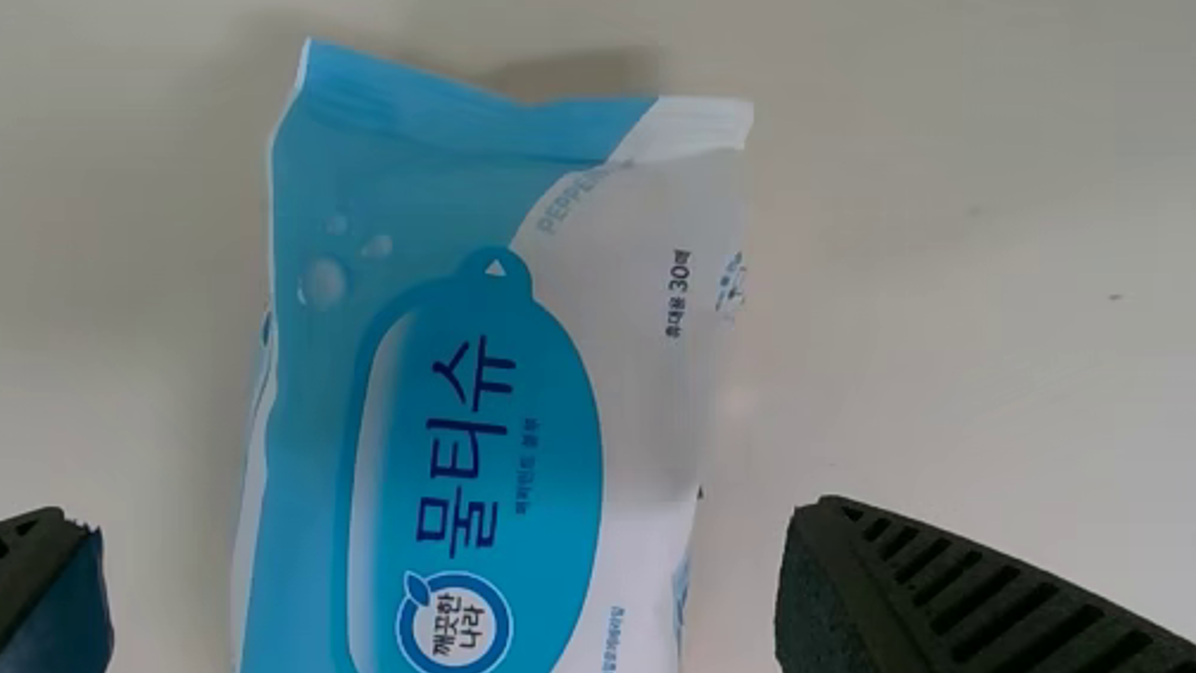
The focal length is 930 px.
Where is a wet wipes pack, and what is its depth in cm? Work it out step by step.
Pixel: (502, 279)
Edges: (248, 425), (700, 465)
Apparent span = √((700 − 248)² + (465 − 425)²) = 454 px
Actual span ≈ 7.0 cm
Depth = focal length × actual span / apparent span = 930 × 7.0 / 454 = 14.3 cm
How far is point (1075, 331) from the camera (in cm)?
19.7
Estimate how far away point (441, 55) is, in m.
0.190
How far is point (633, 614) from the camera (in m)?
0.148
